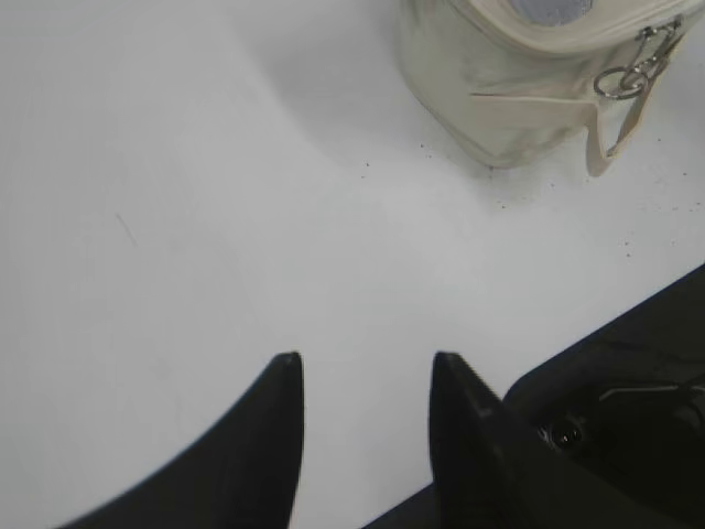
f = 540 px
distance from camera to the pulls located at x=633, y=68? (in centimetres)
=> 33.6
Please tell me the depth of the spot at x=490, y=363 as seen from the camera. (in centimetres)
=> 38.4
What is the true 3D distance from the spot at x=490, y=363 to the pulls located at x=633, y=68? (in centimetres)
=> 21.1
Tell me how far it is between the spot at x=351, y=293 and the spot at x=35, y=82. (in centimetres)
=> 34.6
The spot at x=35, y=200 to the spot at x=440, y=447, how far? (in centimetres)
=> 45.5
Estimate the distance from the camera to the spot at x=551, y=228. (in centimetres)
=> 40.8
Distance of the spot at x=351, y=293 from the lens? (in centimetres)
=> 40.8
